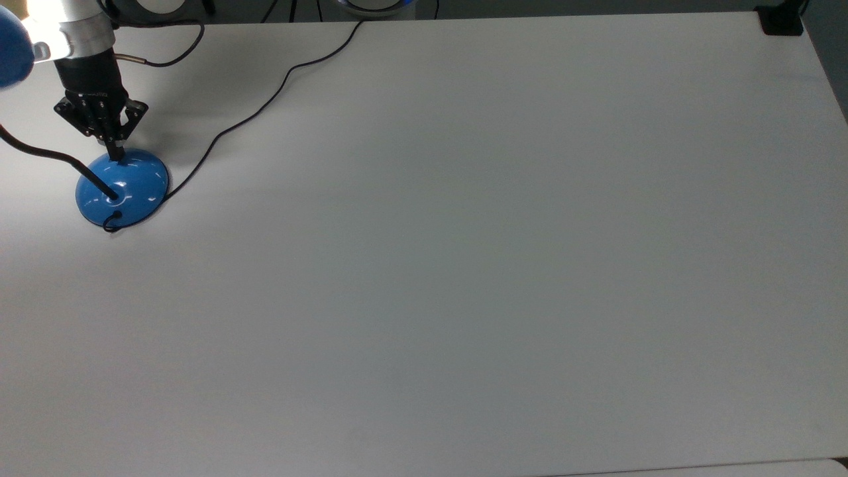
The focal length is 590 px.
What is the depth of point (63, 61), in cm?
76.5
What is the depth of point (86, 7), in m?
0.722
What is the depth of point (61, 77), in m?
0.777
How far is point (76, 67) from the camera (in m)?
0.761
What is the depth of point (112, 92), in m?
0.815
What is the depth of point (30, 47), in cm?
71.3
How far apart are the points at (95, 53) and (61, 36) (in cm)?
4.1
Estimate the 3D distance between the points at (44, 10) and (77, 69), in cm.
8.0
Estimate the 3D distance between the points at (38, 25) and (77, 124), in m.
0.162
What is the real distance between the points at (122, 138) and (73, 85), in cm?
10.2
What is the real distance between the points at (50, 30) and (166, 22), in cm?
14.2
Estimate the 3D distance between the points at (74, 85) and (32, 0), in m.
0.110
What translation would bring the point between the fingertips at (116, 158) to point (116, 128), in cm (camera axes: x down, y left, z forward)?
-4.0, -1.5, -2.9
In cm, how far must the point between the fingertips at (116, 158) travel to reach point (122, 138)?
5.7
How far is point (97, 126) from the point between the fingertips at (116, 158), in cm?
6.7
